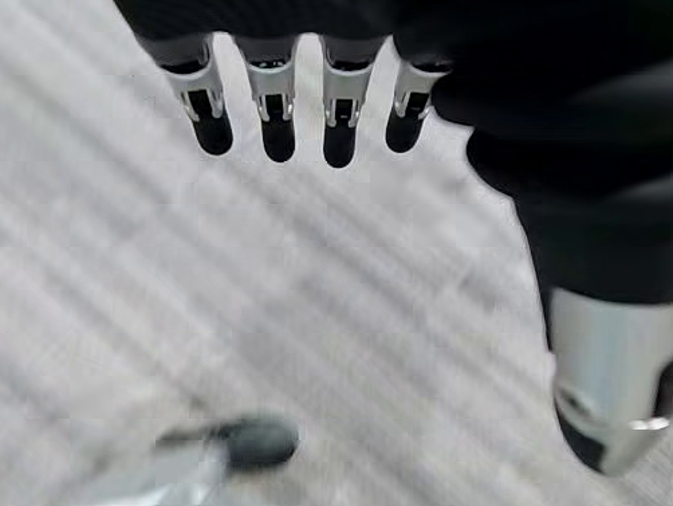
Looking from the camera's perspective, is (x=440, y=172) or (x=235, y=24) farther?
(x=440, y=172)

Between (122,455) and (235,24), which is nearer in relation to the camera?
(235,24)

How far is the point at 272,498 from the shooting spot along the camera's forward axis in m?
0.582

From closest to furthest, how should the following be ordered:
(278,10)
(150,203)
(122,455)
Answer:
(278,10) → (122,455) → (150,203)

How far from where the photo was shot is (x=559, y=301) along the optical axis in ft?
0.213

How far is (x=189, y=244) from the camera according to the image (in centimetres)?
66.8

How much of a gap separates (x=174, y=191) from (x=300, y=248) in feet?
0.746

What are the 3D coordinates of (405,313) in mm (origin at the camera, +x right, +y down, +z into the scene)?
(114, 100, 697)

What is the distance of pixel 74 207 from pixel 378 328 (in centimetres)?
51.5

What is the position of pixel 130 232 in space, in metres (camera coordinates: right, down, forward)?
(-0.322, -0.032, 0.659)

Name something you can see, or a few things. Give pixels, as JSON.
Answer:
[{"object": "floor", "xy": [302, 120]}]

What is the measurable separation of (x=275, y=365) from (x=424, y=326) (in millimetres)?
249

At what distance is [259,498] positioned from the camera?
0.579m

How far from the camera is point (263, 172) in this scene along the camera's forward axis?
0.729 metres

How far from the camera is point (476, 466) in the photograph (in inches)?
25.35

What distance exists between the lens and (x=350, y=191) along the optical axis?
0.748 metres

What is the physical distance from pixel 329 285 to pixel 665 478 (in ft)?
2.094

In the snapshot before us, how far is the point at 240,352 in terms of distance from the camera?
0.631m
